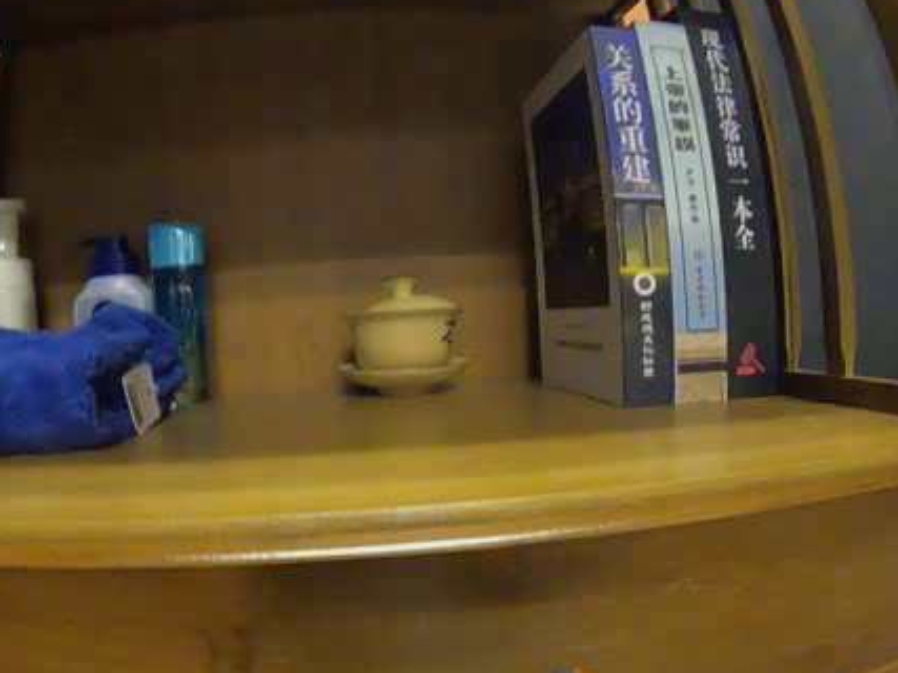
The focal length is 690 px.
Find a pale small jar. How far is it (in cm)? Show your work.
Location: (406, 327)
Edges: (352, 326), (457, 321)
Apparent size = sqrt((457 - 352)**2 + (326 - 321)**2) = 105 px
Real size ~ 7.1 cm
Distance = focal length * real size / apparent size = 690 * 7.1 / 105 = 46.7 cm
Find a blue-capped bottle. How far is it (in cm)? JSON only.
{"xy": [171, 238], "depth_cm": 47.0}
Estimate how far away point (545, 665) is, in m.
0.19
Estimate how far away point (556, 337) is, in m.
0.48
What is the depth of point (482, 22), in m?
0.52
